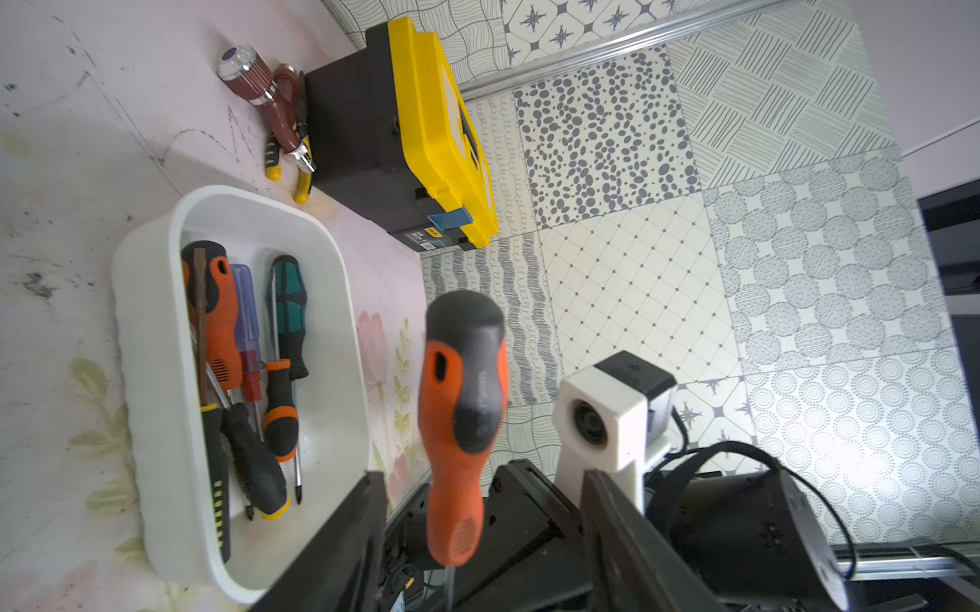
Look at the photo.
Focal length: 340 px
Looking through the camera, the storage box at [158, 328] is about 189 mm away.
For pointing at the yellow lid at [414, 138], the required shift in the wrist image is up.
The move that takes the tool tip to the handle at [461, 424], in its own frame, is 6 mm left, 20 mm up and 4 mm forward.
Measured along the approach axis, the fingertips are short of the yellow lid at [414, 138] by 341 mm.
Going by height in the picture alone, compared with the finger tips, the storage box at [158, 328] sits higher.
